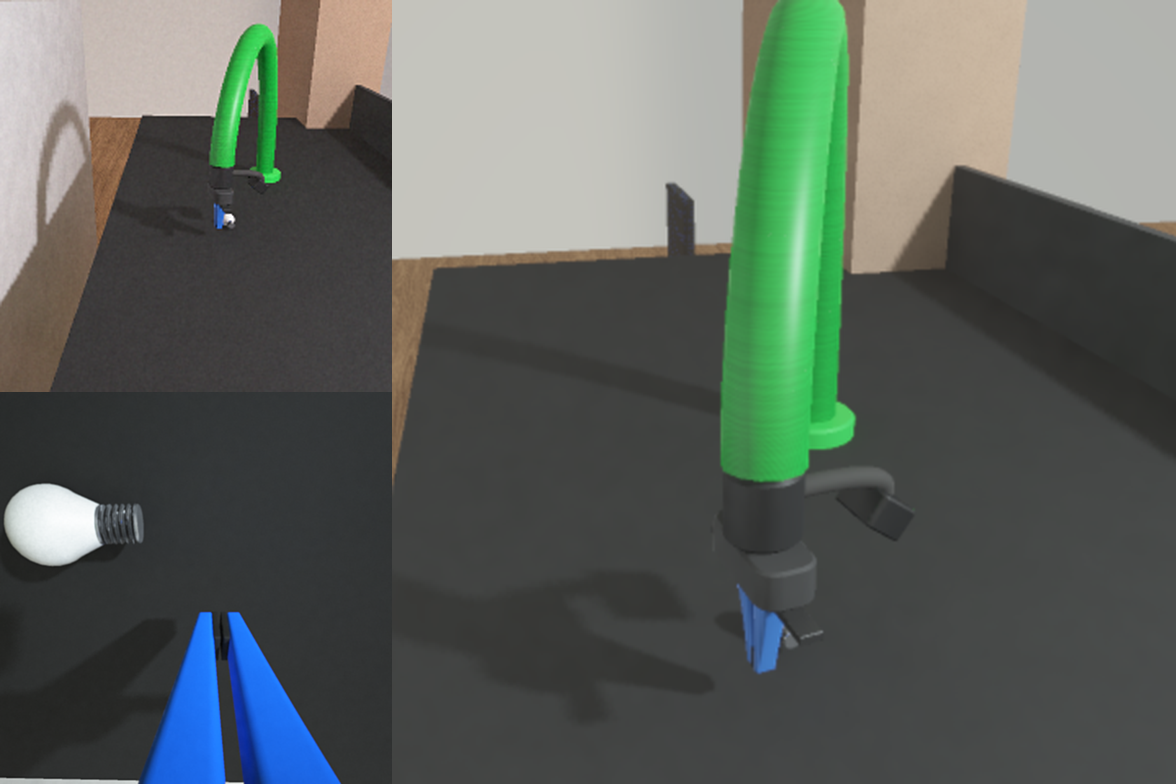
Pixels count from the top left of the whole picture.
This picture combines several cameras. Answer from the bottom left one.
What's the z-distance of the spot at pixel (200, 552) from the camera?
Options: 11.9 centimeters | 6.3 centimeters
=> 11.9 centimeters
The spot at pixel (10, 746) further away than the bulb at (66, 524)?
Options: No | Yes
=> Yes
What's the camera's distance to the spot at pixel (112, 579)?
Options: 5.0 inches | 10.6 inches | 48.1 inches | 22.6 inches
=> 5.0 inches
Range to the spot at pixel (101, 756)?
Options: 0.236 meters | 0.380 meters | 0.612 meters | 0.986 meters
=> 0.236 meters
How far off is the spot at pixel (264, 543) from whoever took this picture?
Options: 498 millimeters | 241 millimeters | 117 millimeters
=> 117 millimeters
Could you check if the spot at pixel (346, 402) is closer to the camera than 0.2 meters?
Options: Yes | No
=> Yes
